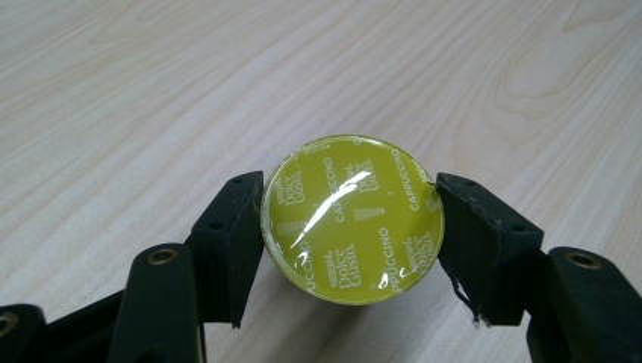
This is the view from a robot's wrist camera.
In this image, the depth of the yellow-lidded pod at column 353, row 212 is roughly 84 millimeters.
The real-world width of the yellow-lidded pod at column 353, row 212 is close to 47 millimeters.
